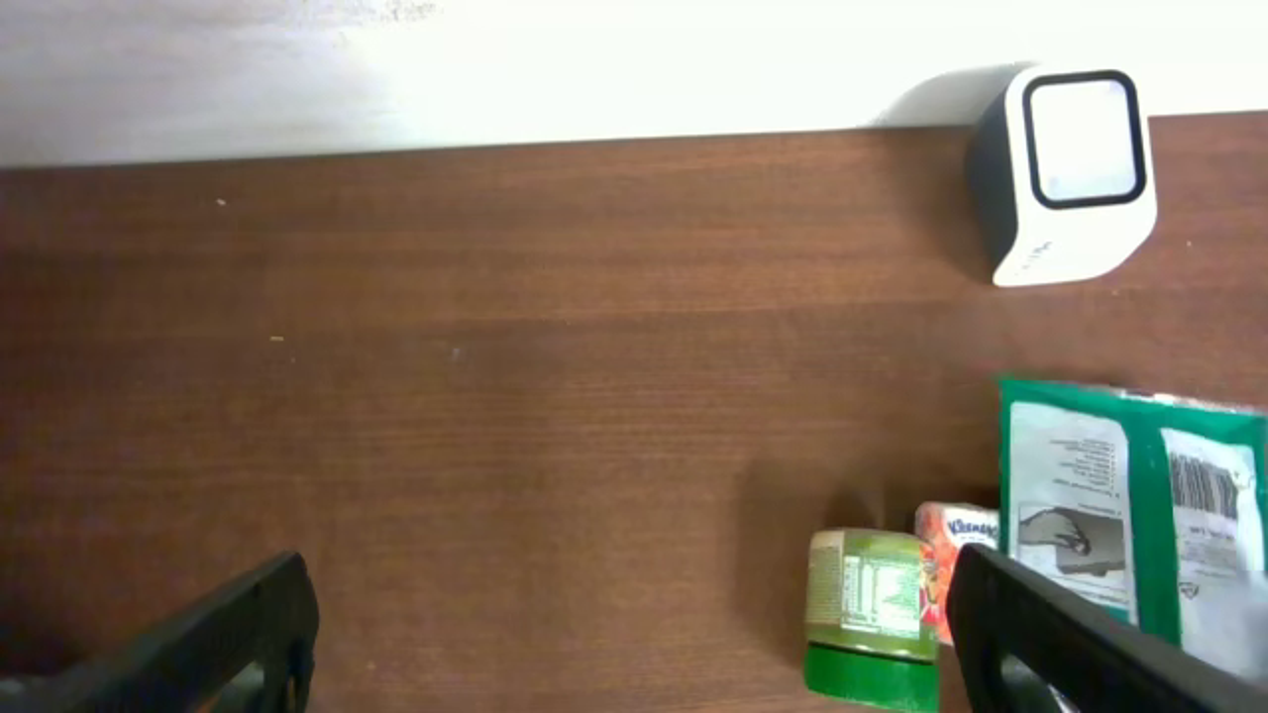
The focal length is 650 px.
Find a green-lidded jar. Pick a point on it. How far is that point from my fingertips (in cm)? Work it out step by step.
Where the fingertips would meet: pixel (629, 585), depth: about 9.5 cm
Green-lidded jar: pixel (868, 632), depth: about 31.6 cm
Forward = object depth - fingertip depth = 31.6 - 9.5 = 22.1 cm
Right of the fingertips: about 11.6 cm
Down from the fingertips: about 10.2 cm
Total distance = sqrt(forward^2 + right^2 + down^2) = sqrt(22.1^2 + 11.6^2 + 10.2^2) = 27.0 cm
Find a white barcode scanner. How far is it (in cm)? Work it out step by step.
Position in the image: (1058, 165)
Edge pixels: (1048, 68), (1071, 279)
Apparent span = sqrt((1071 - 1048)^2 + (279 - 68)^2) = 212 px
True span: about 13.9 cm
Distance from the camera = focal length * true span / apparent span = 650 * 13.9 / 212 = 42.6 cm
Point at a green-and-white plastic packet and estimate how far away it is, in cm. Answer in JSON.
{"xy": [1134, 468], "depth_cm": 36.1}
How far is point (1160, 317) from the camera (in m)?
0.441
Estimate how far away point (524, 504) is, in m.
0.403
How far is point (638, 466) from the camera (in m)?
0.410
